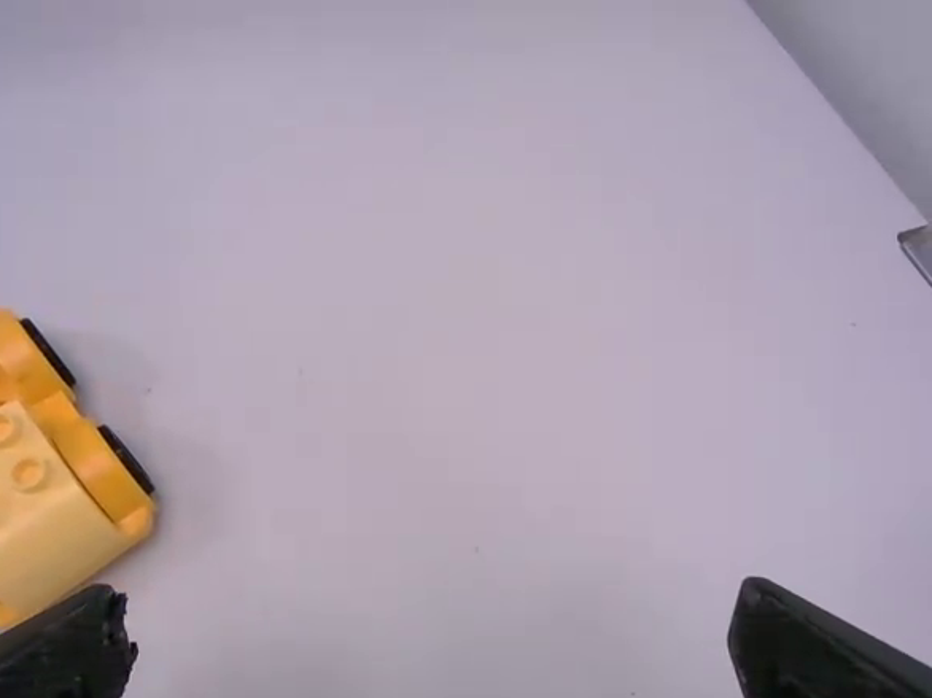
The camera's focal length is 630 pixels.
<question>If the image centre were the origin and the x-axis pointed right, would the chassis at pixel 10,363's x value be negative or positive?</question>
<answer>negative</answer>
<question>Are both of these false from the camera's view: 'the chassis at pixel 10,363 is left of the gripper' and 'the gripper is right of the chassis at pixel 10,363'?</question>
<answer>no</answer>
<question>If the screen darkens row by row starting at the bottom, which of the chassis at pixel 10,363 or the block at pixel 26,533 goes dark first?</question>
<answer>the block</answer>
